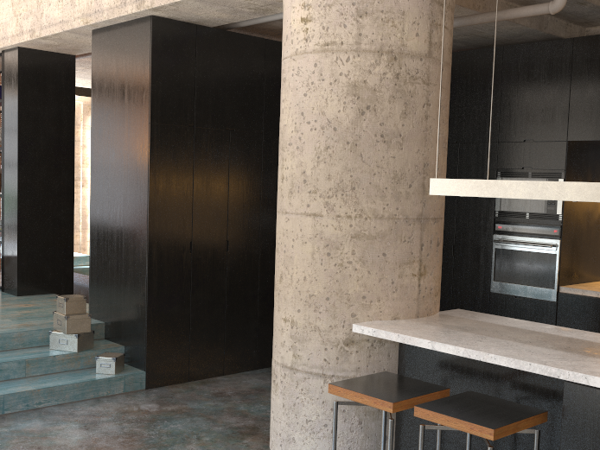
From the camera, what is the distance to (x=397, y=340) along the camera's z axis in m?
4.09

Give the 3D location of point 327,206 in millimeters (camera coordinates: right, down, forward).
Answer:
(160, -105, 4488)

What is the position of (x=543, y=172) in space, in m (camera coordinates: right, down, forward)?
(2.08, -0.45, 6.48)

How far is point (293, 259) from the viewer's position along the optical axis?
15.3 ft

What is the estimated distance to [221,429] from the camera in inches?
210

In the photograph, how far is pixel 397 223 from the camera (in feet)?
14.7

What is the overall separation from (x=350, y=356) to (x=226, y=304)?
8.25 ft

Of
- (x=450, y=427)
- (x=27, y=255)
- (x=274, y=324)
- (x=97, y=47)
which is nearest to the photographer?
(x=450, y=427)

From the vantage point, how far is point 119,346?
6539 millimetres

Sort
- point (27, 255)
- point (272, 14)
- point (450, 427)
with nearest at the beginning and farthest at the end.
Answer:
point (450, 427), point (272, 14), point (27, 255)

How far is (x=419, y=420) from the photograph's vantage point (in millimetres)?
4411

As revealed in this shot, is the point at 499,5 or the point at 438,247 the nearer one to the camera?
the point at 438,247

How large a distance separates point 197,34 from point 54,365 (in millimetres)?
2936

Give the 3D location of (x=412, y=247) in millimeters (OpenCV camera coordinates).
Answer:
(671, 134, 4527)

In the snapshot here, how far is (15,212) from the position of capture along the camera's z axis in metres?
8.12

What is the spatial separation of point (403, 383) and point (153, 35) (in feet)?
11.9

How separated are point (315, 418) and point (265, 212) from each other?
2.82 meters

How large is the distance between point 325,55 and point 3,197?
5156 millimetres

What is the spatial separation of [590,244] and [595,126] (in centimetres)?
114

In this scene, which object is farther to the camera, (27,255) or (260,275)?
(27,255)

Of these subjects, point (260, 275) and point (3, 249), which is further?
point (3, 249)

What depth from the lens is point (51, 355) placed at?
6.15 m

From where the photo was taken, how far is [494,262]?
6.85 meters
